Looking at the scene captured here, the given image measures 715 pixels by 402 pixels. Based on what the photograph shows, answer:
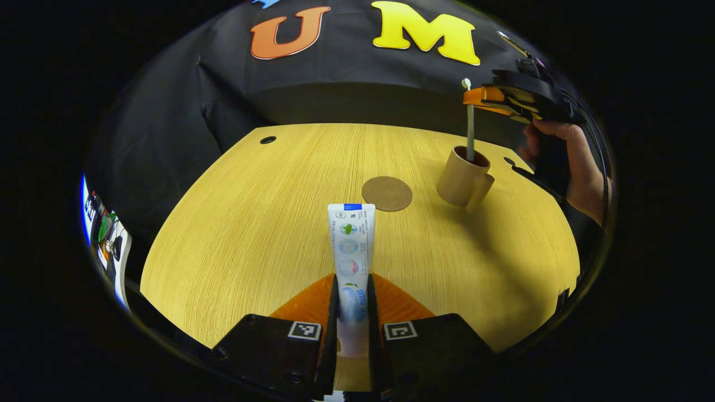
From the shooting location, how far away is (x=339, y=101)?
1.561 feet

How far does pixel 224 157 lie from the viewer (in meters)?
0.396

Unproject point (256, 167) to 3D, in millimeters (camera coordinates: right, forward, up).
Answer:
(-233, 361, 103)

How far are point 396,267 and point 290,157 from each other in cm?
34.9

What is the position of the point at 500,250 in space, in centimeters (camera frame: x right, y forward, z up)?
(24.0, 21.8, -8.5)

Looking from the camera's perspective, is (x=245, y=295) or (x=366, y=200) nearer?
(x=245, y=295)

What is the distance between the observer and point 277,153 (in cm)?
40.2

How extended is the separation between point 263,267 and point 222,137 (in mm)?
736

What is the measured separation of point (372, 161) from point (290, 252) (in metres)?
0.269

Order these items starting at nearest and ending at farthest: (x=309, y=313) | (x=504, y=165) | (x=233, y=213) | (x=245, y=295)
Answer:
(x=309, y=313) < (x=245, y=295) < (x=233, y=213) < (x=504, y=165)

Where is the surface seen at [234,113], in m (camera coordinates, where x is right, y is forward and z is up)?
(-0.478, 0.490, 0.414)

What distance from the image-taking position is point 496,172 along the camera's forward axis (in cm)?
37.5

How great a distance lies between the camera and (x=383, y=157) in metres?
0.388

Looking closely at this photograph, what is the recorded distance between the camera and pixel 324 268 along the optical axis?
0.689ft

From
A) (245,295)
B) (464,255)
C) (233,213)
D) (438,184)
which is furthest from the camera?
(438,184)

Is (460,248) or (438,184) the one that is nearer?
(460,248)

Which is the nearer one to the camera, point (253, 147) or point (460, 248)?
point (460, 248)

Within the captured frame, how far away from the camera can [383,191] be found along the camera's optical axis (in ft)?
1.007

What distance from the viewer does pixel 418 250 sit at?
0.230 m

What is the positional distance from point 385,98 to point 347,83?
13.1cm

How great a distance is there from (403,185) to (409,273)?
0.184 m

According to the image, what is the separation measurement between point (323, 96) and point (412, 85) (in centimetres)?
28.3

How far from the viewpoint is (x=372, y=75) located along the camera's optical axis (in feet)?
1.307
